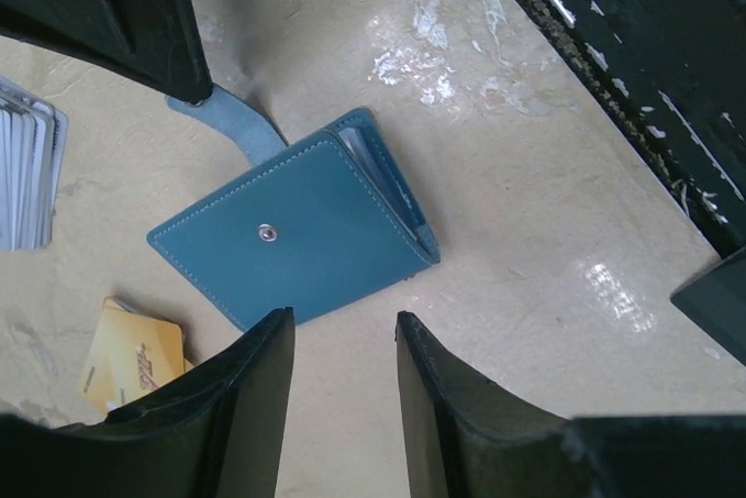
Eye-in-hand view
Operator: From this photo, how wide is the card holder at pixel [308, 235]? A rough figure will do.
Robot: approx. 105 mm
